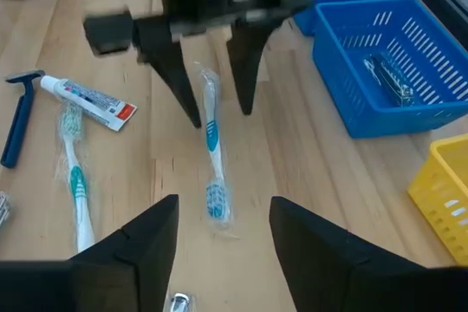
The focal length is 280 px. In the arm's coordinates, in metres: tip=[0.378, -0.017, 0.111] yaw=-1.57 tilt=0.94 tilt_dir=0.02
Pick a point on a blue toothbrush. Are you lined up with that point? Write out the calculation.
Blue toothbrush: at (214, 147)
Going straight down, the gripper lands at: (220, 272)
Offset right in the image ≈ -0.003 m
Offset up in the image ≈ 0.105 m
Image right, in the arm's axes = (cos(yaw), sin(yaw)) = (cos(-1.57), sin(-1.57)) = (0.001, -1.000)
Image up, in the arm's axes = (-sin(yaw), cos(yaw)) = (1.000, 0.001)
Move = offset right × image right + offset up × image up = -0.003 × (0.001, -1.000) + 0.105 × (1.000, 0.001) = (0.105, 0.003) m
New position = tip + move = (0.378, -0.017) + (0.105, 0.003) = (0.483, -0.014) m
Length of the move = √(0.105² + 0.003²) = 0.105 m
Lined up (within 0.02 m)? 0.105 ≥ 0.02, so no
